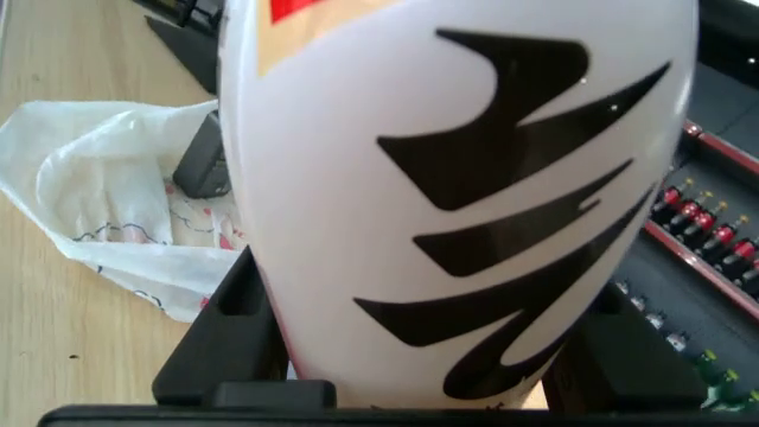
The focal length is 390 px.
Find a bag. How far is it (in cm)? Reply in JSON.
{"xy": [95, 202], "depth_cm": 34.0}
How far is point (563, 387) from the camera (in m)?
0.08
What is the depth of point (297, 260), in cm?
6.1
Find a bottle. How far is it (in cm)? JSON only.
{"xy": [474, 202], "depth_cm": 5.2}
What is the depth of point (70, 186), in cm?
32.9
